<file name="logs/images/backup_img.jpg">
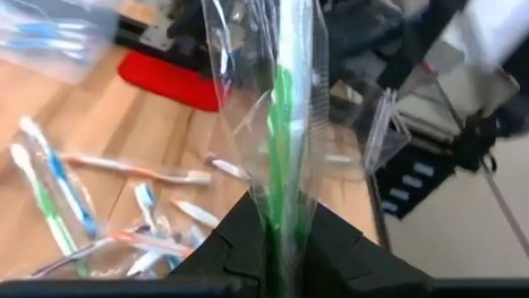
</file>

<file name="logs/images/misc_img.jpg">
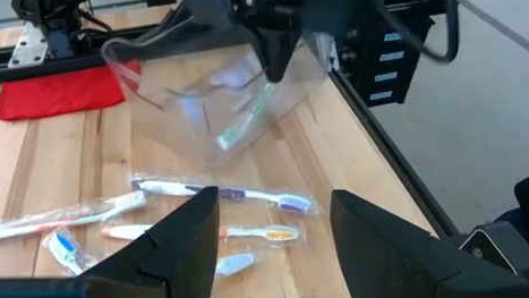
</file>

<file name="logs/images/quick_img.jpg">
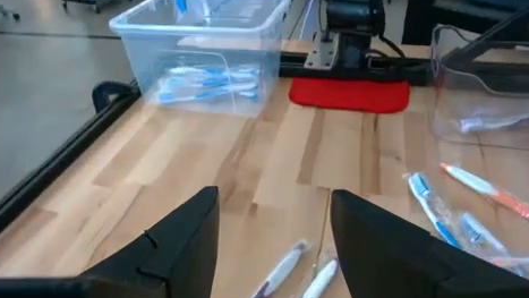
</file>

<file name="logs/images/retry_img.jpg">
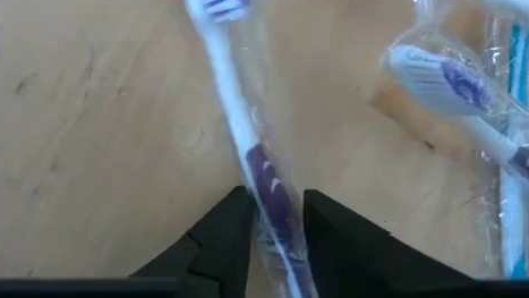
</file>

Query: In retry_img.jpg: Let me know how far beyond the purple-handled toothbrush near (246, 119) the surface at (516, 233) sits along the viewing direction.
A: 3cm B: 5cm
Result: A
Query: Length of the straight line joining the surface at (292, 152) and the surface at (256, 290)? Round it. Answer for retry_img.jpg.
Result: 4cm
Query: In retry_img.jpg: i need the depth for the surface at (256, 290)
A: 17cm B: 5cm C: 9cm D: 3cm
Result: C
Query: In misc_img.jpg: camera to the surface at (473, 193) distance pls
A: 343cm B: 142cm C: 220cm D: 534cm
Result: B
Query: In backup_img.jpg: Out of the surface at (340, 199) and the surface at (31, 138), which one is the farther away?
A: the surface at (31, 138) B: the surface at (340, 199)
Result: B
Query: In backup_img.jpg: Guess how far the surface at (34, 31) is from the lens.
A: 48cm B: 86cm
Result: A
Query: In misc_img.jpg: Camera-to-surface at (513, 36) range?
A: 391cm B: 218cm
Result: B
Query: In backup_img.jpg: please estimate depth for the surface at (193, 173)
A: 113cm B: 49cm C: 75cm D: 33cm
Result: B
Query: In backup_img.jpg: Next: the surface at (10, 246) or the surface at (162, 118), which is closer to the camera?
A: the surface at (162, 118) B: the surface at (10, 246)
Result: B
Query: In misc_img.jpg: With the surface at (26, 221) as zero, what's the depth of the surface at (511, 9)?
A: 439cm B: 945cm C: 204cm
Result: C
